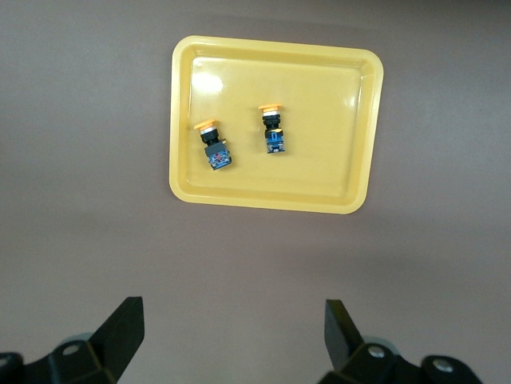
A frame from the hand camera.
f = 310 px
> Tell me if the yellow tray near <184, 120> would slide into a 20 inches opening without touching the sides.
yes
